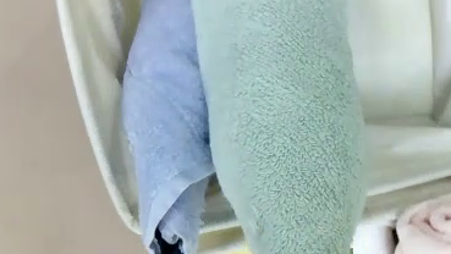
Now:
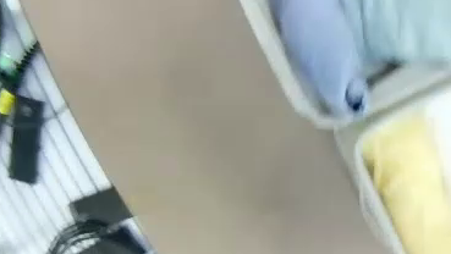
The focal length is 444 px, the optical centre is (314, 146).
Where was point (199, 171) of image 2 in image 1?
[27, 195]
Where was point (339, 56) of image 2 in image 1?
[158, 162]
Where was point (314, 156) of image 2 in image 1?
hidden
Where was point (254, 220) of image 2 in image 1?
out of view
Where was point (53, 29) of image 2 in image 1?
out of view
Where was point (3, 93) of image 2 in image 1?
out of view
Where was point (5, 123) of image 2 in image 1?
out of view
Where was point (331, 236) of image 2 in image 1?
out of view
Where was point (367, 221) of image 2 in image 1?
out of view
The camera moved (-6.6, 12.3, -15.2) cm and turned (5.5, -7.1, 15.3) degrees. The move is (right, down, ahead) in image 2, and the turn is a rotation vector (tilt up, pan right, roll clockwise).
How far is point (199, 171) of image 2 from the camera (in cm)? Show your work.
Same point in image 1: (27, 195)
Lens distortion: too large to triangulate
Depth ≈ 55.4 cm
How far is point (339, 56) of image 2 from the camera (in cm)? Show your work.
Same point in image 1: (158, 162)
Lens distortion: too large to triangulate
Depth ≈ 37.5 cm
